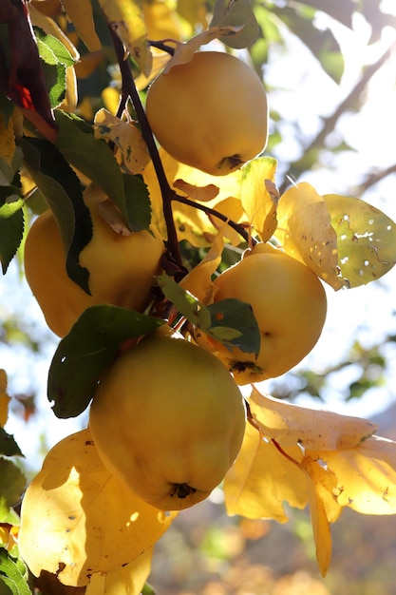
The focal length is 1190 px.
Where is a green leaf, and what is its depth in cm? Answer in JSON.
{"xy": [61, 201], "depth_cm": 62.7}
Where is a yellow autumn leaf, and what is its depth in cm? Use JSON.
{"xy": [84, 517], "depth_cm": 66.0}
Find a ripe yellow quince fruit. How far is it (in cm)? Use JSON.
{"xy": [167, 421], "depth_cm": 58.6}
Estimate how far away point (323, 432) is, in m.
0.69
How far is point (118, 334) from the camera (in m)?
0.61
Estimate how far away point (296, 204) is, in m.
0.68
